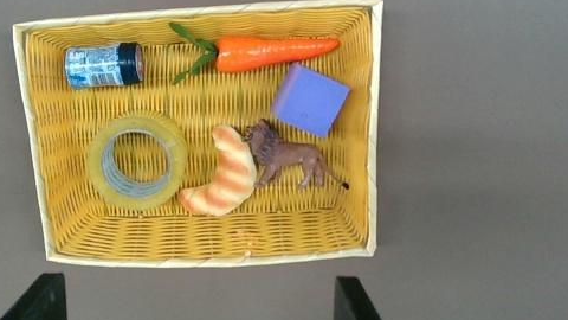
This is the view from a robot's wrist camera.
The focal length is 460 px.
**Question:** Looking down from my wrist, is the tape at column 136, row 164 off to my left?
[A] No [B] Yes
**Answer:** [B] Yes

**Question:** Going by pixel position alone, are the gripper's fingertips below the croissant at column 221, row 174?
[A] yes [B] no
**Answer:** [A] yes

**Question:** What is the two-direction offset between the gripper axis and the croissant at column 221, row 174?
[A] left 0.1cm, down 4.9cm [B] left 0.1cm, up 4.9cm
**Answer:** [A] left 0.1cm, down 4.9cm

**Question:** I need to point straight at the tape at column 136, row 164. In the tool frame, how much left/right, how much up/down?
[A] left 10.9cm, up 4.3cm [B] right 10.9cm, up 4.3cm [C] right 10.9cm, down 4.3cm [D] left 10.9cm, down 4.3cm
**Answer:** [D] left 10.9cm, down 4.3cm

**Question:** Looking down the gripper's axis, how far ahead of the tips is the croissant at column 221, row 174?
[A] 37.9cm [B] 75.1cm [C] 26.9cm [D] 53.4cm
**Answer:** [A] 37.9cm

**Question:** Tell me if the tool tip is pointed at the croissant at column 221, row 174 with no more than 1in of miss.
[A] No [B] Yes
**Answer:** [A] No

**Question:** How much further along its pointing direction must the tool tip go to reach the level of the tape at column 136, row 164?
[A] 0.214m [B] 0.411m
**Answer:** [B] 0.411m

